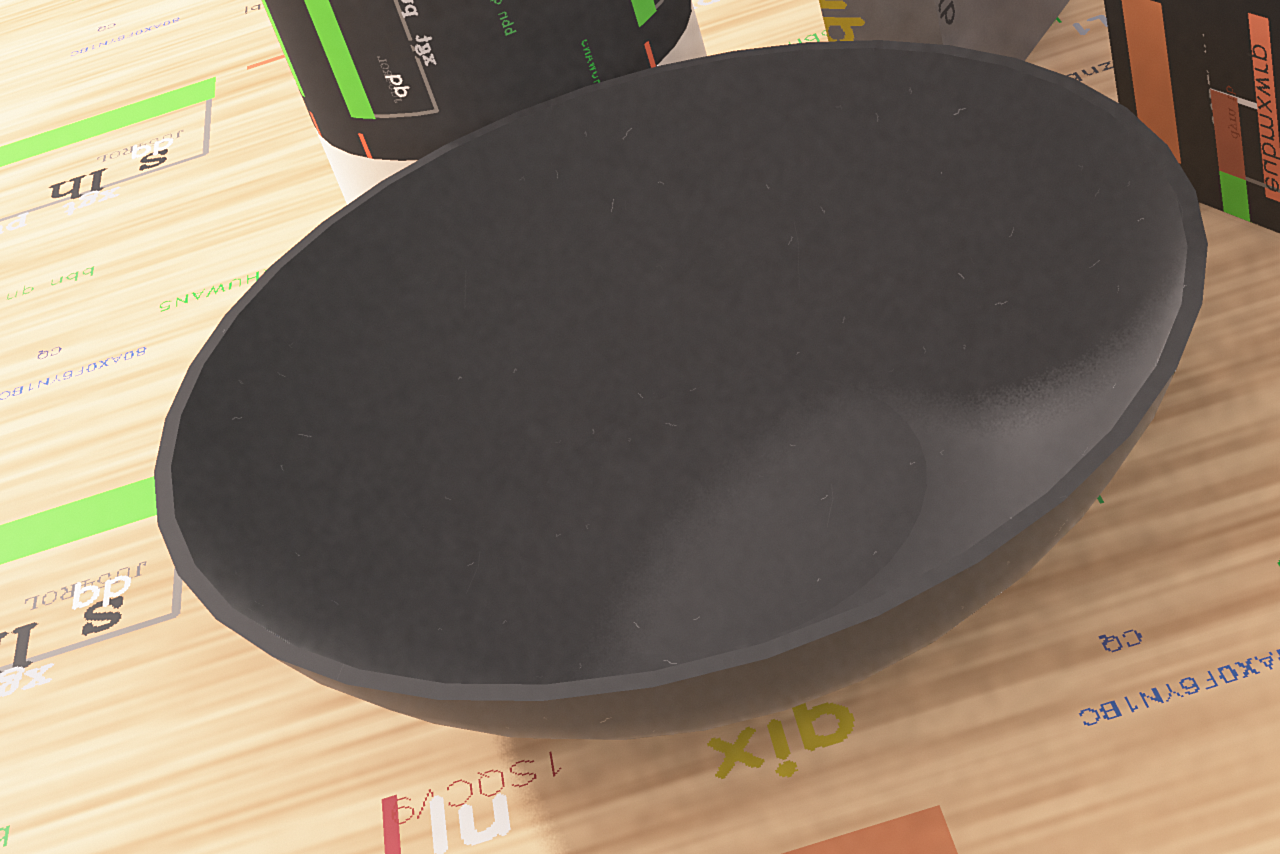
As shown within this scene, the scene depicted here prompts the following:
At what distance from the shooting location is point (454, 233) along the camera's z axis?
15.46 inches

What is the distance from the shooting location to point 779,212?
15.40 inches

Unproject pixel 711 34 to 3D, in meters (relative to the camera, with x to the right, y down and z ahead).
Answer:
(0.018, -0.101, 0.509)

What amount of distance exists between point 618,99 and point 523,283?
0.041 m

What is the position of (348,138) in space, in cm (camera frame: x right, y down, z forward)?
(-6.1, -6.1, 41.6)

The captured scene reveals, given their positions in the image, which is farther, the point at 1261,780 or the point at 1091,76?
the point at 1091,76

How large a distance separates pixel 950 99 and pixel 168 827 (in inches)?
7.53

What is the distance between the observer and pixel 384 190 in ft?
1.271

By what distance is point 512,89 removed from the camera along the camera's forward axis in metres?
0.397

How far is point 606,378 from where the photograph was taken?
1.277 ft

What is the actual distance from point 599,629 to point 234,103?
0.276m

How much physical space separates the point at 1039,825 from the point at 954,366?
4.07 inches

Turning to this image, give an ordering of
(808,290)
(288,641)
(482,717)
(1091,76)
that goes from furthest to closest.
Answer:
(1091,76)
(808,290)
(288,641)
(482,717)

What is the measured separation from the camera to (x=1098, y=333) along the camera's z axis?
0.330m

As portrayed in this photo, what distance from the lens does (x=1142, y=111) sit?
390mm

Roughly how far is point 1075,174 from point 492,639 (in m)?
0.130

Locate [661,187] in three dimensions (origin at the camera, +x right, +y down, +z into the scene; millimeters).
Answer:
(4, -48, 398)

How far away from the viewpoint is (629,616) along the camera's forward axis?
0.335 meters

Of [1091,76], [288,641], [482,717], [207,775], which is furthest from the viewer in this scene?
[1091,76]

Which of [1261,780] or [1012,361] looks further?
[1012,361]

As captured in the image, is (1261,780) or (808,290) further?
(808,290)

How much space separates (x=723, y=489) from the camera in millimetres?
355

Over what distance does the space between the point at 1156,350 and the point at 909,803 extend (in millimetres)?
78
